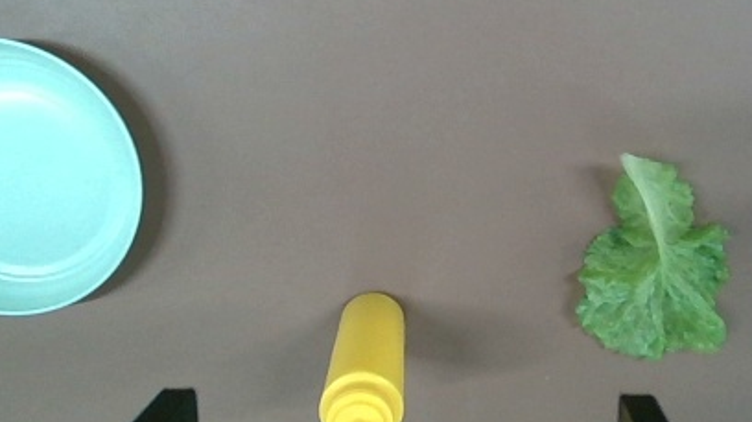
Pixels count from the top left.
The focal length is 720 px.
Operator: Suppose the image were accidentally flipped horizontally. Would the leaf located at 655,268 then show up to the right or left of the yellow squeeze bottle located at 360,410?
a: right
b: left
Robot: b
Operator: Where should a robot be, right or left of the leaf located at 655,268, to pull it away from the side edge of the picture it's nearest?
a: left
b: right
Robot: a
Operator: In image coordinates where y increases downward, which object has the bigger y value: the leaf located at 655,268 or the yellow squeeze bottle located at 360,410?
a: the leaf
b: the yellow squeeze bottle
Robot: b
